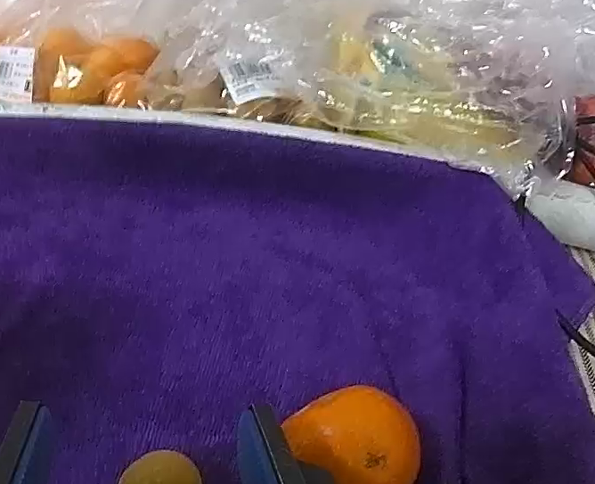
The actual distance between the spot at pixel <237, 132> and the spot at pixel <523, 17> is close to 0.169 metres.
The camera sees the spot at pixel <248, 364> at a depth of 0.190 metres.
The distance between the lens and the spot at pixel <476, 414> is 0.176 metres.
